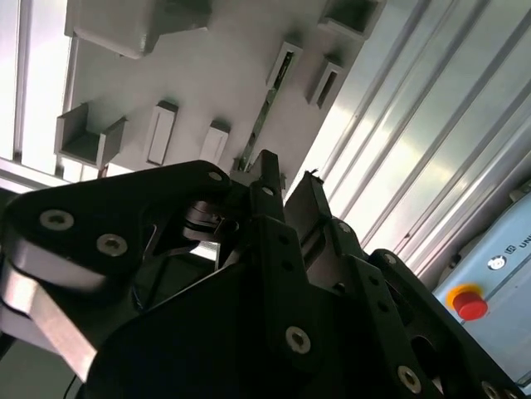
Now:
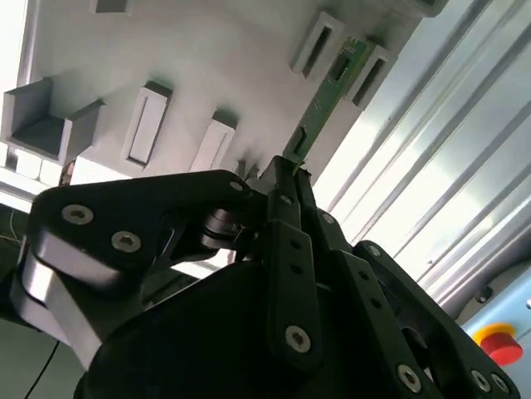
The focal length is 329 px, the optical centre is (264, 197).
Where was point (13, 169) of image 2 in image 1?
[60, 177]
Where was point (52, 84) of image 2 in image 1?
[88, 107]
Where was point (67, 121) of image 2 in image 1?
[102, 135]
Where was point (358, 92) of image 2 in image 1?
[319, 98]
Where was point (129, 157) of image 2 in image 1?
[148, 160]
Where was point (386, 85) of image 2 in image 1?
[347, 89]
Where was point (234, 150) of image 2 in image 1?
[229, 150]
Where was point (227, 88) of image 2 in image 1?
[220, 102]
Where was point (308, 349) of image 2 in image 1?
on the gripper
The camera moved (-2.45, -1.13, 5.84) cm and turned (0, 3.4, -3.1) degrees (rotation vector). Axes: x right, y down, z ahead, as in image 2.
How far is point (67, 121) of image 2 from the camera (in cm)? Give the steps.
Match in image 1: (102, 135)
Lens distortion: small
Without the rotation = (102, 135) rotated by (0, -3.4, 3.1) degrees = (81, 124)
Disparity in x = 81 − 67 = 14 px
Pixels from centre = 81 − 264 = -183 px
Depth = (focal length × move right − pixels from centre × move ahead) / disparity = (329 × (-2.45) − (-183) × 5.84) / 14 = (-806.05 − (-1068.72)) / 14 = 262.67 / 14 = 18.8 cm
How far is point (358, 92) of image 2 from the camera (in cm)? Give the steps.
Match in image 1: (319, 98)
Lens distortion: small
Without the rotation = (319, 98) rotated by (0, -3.4, 3.1) degrees = (304, 101)
Disparity in x = 304 − 358 = -54 px
Pixels from centre = 304 − 264 = 40 px
Depth = (focal length × move right − pixels from centre × move ahead) / disparity = (329 × (-2.45) − 40 × 5.84) / (-54) = (-806.05 − 233.6) / (-54) = -1039.65 / (-54) = 19.3 cm
